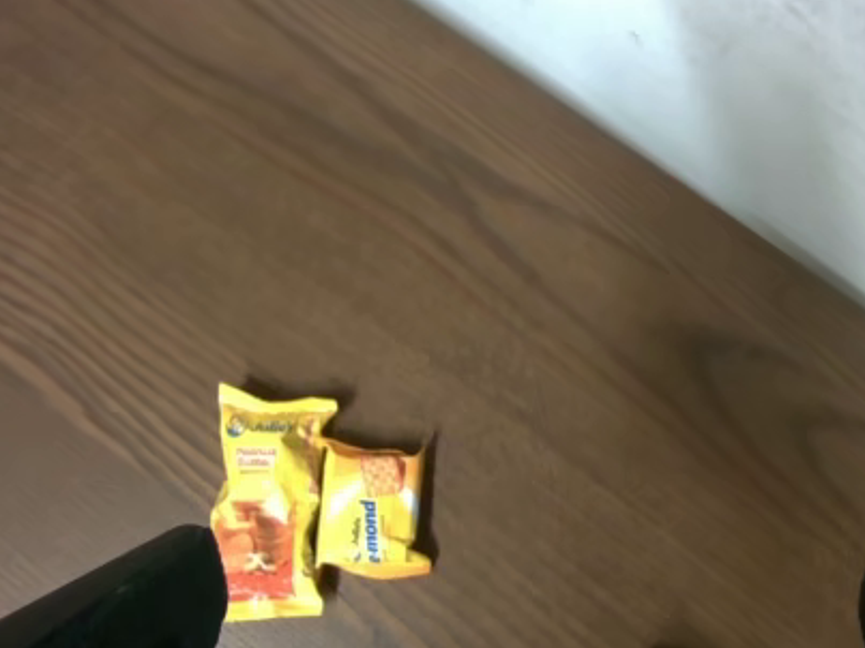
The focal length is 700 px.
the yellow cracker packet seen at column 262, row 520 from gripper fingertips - 0.314 m
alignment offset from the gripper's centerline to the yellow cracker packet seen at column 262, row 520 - left 0.144 m, then down 0.184 m
